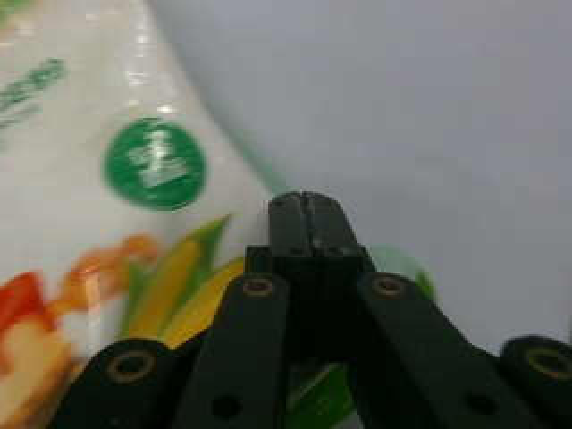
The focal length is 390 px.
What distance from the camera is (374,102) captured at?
0.157 m

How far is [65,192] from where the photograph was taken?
4.72 inches

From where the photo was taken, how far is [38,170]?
124 mm

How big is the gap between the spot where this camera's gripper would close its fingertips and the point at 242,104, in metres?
0.072

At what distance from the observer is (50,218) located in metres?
0.118

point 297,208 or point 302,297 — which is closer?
point 302,297

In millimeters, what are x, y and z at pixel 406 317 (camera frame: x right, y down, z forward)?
(21, 18, 67)

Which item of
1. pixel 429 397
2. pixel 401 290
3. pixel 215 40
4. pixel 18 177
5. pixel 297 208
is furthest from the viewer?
pixel 215 40

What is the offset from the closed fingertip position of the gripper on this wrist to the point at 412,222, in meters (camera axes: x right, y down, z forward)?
(0.041, -0.005, 0.034)

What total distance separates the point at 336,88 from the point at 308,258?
99 mm

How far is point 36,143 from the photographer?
12.9 centimetres

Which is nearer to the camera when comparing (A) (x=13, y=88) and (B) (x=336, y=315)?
(B) (x=336, y=315)

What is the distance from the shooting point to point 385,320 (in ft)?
0.215

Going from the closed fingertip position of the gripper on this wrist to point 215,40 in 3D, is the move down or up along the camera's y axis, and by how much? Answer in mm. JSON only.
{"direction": "up", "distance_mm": 81}

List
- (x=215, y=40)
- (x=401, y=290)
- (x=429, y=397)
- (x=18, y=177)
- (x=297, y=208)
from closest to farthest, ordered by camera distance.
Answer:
(x=429, y=397) < (x=401, y=290) < (x=297, y=208) < (x=18, y=177) < (x=215, y=40)

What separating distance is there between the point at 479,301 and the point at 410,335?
92 millimetres

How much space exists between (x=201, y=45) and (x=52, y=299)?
11.2 cm

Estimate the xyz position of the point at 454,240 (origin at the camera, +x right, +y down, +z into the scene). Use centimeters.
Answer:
(6.3, 1.0, 14.6)

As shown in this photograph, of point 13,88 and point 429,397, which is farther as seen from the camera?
point 13,88

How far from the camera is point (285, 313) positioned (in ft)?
0.222

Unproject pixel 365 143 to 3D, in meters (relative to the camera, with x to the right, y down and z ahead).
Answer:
(0.031, -0.028, 0.153)

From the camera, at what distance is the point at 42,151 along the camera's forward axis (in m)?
0.127

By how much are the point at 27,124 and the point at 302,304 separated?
12.2 centimetres

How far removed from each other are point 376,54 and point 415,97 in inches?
0.96

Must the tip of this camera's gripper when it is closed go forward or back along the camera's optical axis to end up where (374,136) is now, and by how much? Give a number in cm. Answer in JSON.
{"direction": "forward", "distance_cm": 4.1}

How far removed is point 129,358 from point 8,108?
0.417ft

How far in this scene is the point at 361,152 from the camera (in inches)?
6.00
